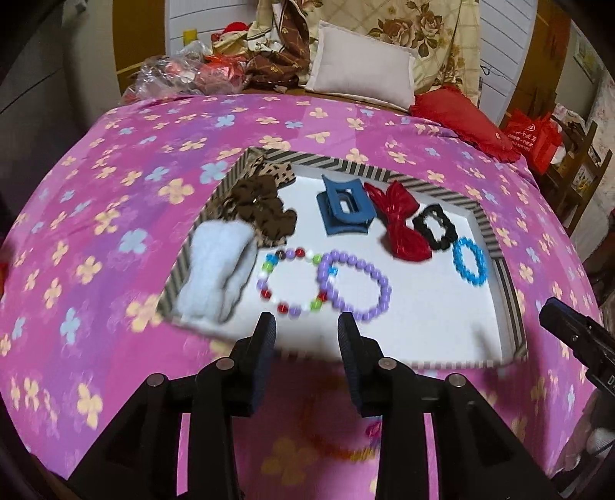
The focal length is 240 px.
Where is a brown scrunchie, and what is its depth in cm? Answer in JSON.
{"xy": [265, 212], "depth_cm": 21.8}
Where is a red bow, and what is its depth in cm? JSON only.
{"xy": [399, 221], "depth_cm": 23.6}
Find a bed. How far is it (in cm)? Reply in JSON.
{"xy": [115, 200], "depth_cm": 24.6}
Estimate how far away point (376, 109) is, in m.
0.534
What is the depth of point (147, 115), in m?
0.419
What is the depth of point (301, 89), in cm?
67.7
